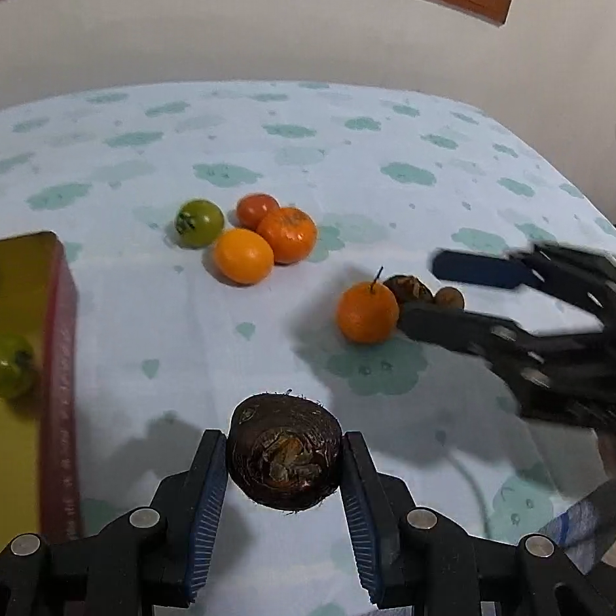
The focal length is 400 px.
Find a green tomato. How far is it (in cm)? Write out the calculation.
Position in the image: (200, 220)
Endpoints: (180, 241), (216, 205)
Size in the image = sqrt((216 - 180)^2 + (241 - 205)^2) = 51 px
Actual size ≈ 3.7 cm
Depth = focal length * actual size / size in the image = 400 * 3.7 / 51 = 29.0 cm
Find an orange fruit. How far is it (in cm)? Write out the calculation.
Position in the image: (244, 258)
Endpoints: (218, 238), (267, 274)
Size in the image = sqrt((267 - 218)^2 + (274 - 238)^2) = 61 px
Actual size ≈ 4.1 cm
Depth = focal length * actual size / size in the image = 400 * 4.1 / 61 = 26.9 cm
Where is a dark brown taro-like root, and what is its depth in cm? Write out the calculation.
Position in the image: (284, 442)
Endpoints: (226, 449), (340, 454)
Size in the image = sqrt((340 - 226)^2 + (454 - 449)^2) = 114 px
Actual size ≈ 3.2 cm
Depth = focal length * actual size / size in the image = 400 * 3.2 / 114 = 11.2 cm
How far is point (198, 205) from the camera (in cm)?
27.9
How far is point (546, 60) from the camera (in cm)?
75.3
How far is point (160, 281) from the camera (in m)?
0.27
